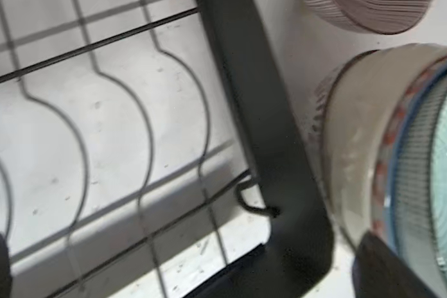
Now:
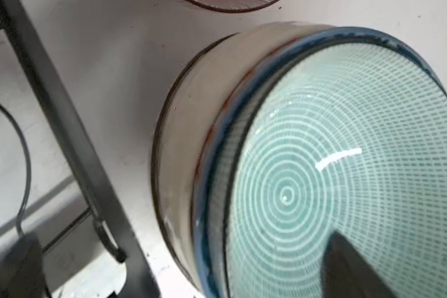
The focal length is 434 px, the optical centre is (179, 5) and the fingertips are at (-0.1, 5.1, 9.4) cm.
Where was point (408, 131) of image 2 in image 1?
out of view
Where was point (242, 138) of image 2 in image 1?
[435, 117]
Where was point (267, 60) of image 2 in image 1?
[440, 64]
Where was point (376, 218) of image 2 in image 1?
out of view
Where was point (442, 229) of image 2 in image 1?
out of view
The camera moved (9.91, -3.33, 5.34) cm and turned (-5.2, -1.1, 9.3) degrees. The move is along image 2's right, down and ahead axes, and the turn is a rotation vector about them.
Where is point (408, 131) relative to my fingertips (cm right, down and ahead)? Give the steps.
Match in image 1: out of view, so can't triangulate
Estimated depth ~ 17.7 cm
Right of the camera ~ 9.4 cm
Down from the camera ~ 4.8 cm
Offset = (right, down, depth) - fingertips = (9.4, 4.8, 17.7) - (-0.1, 5.1, 9.4) = (9.5, -0.3, 8.3) cm
If I closed now, would that point be between the fingertips? no
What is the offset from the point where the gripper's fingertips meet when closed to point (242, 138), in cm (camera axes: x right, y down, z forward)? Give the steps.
Match in image 1: (435, 117)
Lens distortion: small
Corrected for the turn = (435, 117) rotated by (5.2, 1.1, -9.3) degrees = (454, 34)
Parallax in x = 454 - 242 = 212 px
Pixels from centre = 454 - 179 = 275 px
Depth = (focal length * move right - pixels from centre * move ahead) / parallax = (434 * 9.91 - 275 * 5.34) / 212 = (4300.94 - 1468.5) / 212 = 2832.44 / 212 = 13.4 cm
Right of the camera ~ 1.9 cm
Down from the camera ~ 3.8 cm
Offset = (right, down, depth) - fingertips = (1.9, 3.8, 13.4) - (-0.1, 5.1, 9.4) = (2.0, -1.3, 4.0) cm
If I closed now, would that point be between the fingertips? no
